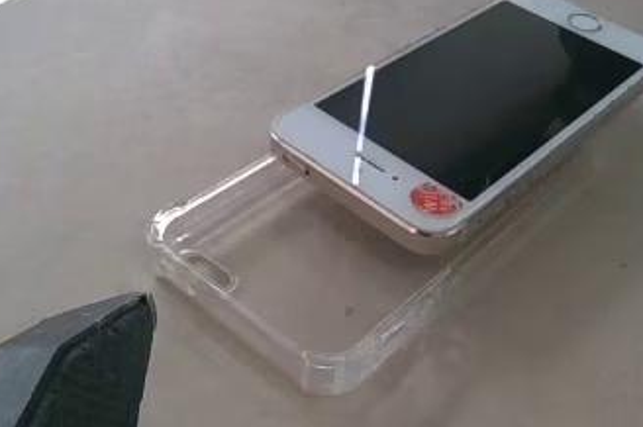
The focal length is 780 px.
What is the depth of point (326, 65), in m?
0.232
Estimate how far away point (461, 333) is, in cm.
16.7
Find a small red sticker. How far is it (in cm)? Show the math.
Position in the image: (430, 198)
Endpoints: (412, 190), (456, 212)
Apparent size = √((456 − 412)² + (212 − 190)²) = 49 px
True size ≈ 1.1 cm
Depth = focal length × true size ÷ apparent size = 780 × 1.1 ÷ 49 = 17.5 cm
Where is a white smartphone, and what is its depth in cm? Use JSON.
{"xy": [434, 140], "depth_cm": 18.9}
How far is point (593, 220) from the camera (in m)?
0.197
